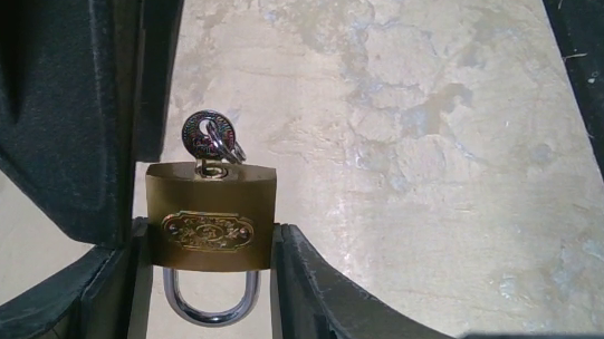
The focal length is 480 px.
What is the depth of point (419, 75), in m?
0.332
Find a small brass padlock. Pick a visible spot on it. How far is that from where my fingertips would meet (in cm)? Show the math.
Where the fingertips would meet: pixel (212, 235), depth ≈ 14.8 cm
Small brass padlock: pixel (209, 196), depth ≈ 13.1 cm
Ahead = object depth - fingertip depth = 13.1 - 14.8 = -1.7 cm
Right of the fingertips ≈ 0.0 cm
Down from the fingertips ≈ -1.3 cm
Straight-line distance = √(ahead² + right² + down²) = √((-1.7)² + 0.0² + (-1.3)²) = 2.1 cm
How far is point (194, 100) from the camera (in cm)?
47.0
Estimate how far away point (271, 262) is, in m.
0.131
